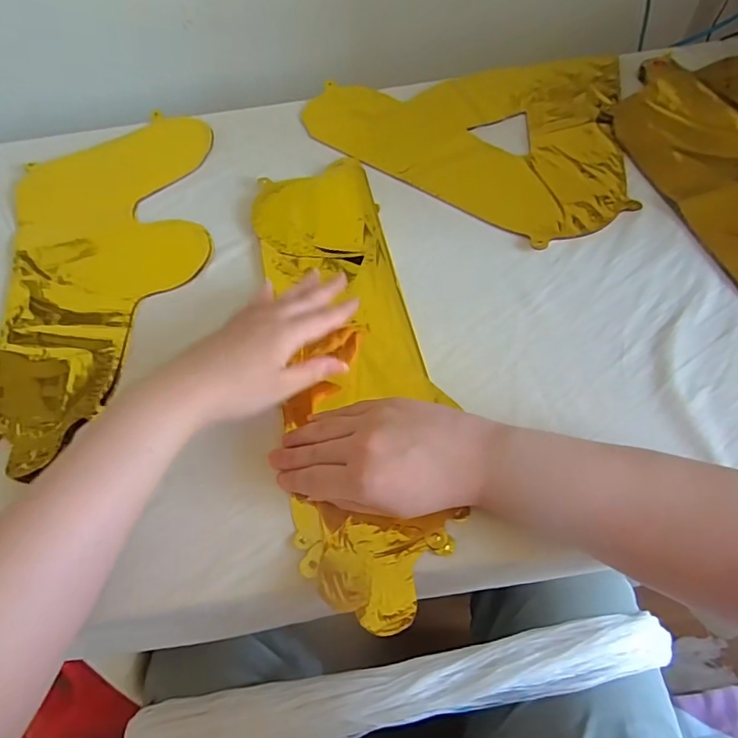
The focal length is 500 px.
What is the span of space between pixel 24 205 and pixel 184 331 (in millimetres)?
256

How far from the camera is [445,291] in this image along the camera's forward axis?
446mm

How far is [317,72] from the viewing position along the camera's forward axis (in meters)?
0.888

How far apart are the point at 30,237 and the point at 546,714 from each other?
0.681 metres

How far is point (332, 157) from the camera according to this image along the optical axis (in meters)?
0.549

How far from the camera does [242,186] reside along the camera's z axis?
1.739ft

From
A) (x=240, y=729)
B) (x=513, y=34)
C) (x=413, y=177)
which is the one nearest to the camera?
(x=240, y=729)

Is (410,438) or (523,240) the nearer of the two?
(410,438)

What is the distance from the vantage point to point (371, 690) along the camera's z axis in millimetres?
442

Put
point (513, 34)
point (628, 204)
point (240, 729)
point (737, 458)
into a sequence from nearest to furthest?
point (737, 458) → point (240, 729) → point (628, 204) → point (513, 34)

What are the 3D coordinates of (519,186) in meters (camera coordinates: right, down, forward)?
(0.153, -0.185, 0.503)

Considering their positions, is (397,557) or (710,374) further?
(710,374)

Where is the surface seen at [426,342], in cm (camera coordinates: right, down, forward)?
(4.9, -2.2, 42.1)

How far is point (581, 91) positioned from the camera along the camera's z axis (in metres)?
0.586

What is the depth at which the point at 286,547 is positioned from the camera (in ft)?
1.146

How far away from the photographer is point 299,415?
0.400 m

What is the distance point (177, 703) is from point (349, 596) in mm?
262

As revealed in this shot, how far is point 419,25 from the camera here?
81.9 centimetres

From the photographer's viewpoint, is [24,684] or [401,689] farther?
[401,689]

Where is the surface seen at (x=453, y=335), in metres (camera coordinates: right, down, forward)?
(0.072, -0.028, 0.423)

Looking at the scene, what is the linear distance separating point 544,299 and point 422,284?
0.109m

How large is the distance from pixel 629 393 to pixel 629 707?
0.279m

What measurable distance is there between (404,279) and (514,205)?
0.468ft
